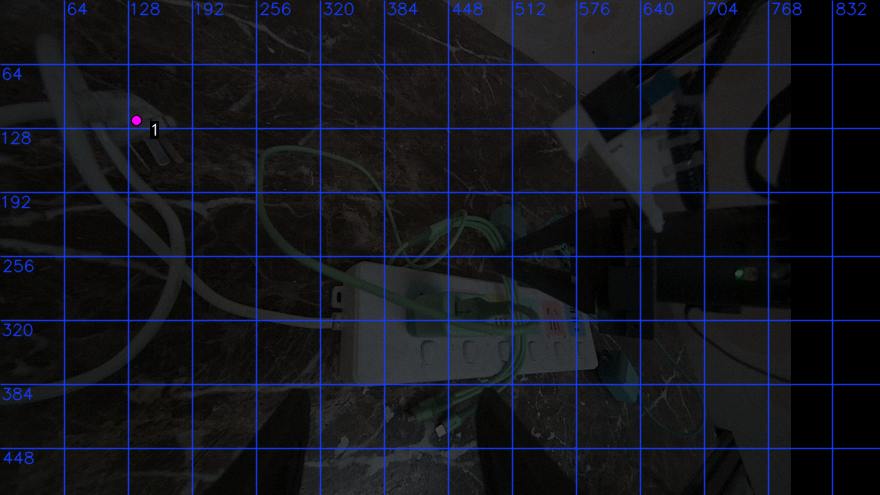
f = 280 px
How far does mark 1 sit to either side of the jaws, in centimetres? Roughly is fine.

14 cm left.

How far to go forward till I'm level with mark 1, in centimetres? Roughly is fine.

Roughly 10 cm.

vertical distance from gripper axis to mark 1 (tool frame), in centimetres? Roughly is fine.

8 cm up.

